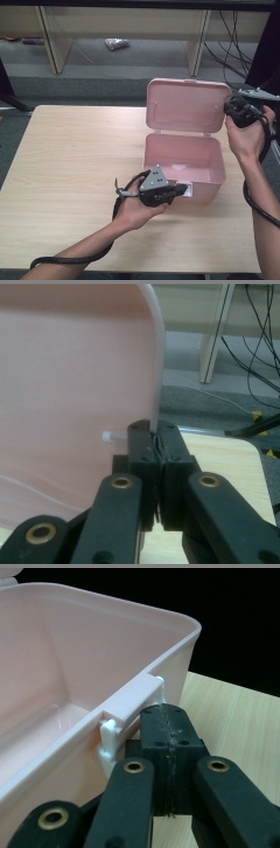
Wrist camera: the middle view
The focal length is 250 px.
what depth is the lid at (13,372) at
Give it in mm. 164
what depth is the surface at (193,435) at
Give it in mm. 419
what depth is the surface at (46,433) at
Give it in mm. 173
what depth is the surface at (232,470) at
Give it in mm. 371
